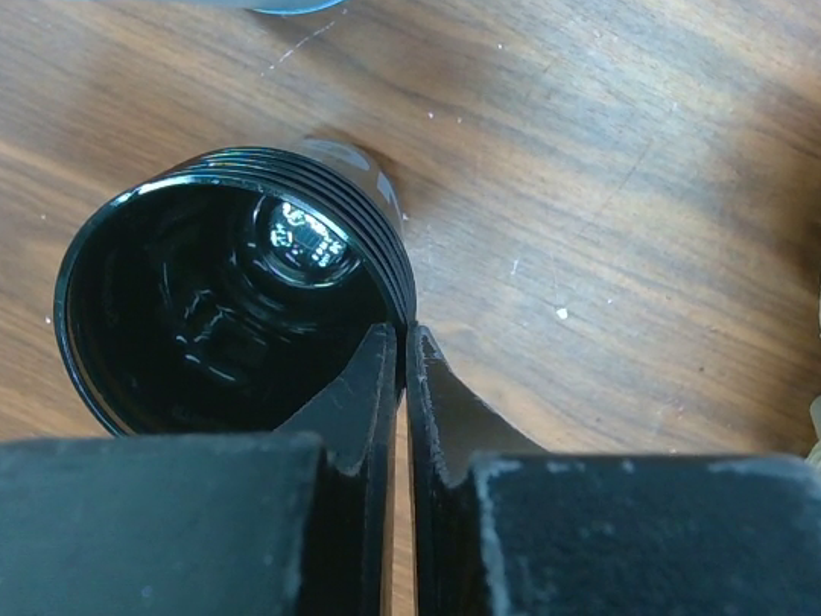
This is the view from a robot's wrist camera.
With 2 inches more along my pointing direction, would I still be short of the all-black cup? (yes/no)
no
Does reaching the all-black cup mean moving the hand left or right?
left
